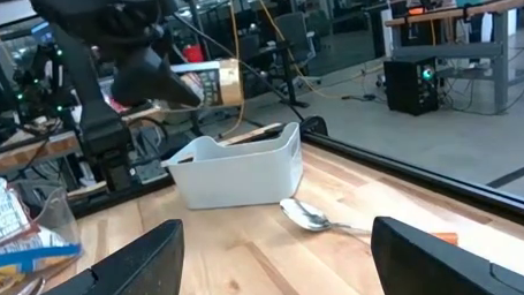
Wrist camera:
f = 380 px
How far is the white bin seen at (234, 167) beyond where the jaws currently end, along the gripper axis? Give it in cm. Roughly is fine. 40 cm.
The white bin seen at (234, 167), left or right of the fingertips, and how much? Give it in cm. Roughly is fine. Left 3 cm.
